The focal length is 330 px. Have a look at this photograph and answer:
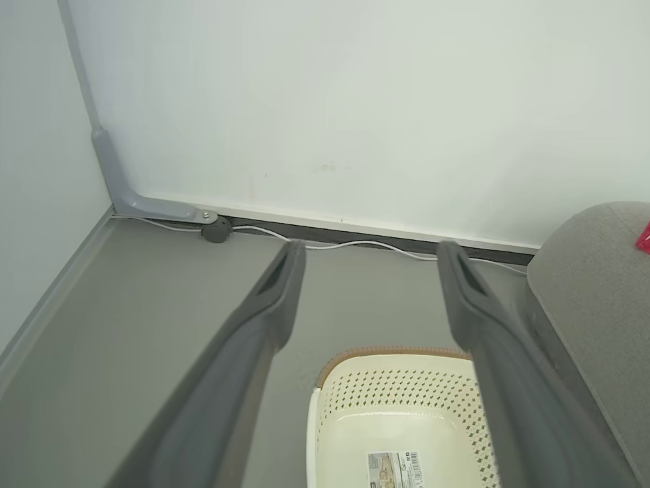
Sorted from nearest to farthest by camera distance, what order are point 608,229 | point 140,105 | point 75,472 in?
point 75,472, point 608,229, point 140,105

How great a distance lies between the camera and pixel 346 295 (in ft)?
2.09

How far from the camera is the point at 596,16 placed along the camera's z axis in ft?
1.39

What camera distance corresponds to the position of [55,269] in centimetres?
49.7

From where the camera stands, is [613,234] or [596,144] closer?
[613,234]

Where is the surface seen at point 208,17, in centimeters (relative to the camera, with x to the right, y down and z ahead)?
(-16.0, -31.0, 45.6)

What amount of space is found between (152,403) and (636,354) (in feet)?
2.09

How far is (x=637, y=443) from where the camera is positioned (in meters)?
0.37

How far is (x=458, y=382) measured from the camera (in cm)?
45.6

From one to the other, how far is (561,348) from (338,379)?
0.38m

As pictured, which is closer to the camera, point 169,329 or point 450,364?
point 450,364

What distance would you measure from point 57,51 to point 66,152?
5.16 inches

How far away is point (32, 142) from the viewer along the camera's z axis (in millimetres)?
425

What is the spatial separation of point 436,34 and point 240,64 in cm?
29.2

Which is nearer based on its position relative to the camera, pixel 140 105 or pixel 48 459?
pixel 48 459

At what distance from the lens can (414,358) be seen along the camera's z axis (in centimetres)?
42.6

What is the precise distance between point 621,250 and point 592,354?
0.16 m

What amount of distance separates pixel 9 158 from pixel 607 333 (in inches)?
31.09

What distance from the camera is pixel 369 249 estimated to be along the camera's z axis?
0.74 metres

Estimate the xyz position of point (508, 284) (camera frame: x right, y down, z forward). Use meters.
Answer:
(0.417, 0.093, 0.722)

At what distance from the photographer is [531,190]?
0.65m

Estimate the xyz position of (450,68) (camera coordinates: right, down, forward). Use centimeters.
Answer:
(19.5, -27.4, 49.1)

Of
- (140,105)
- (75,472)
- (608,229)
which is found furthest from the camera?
(140,105)
